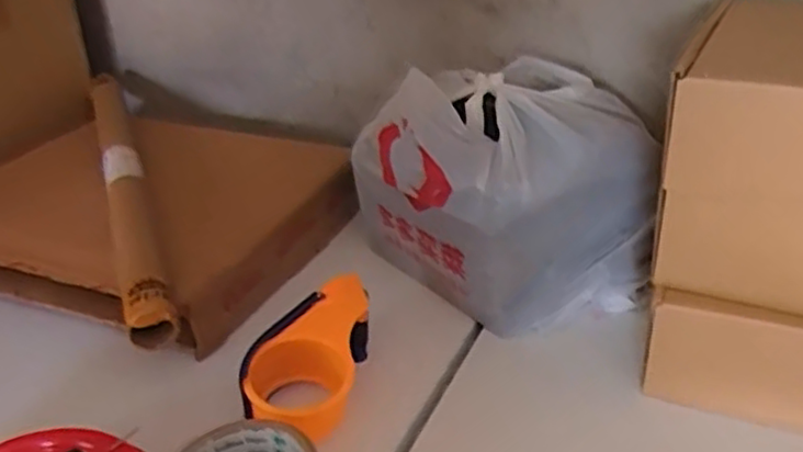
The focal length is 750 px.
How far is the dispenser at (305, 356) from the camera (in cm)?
57.5
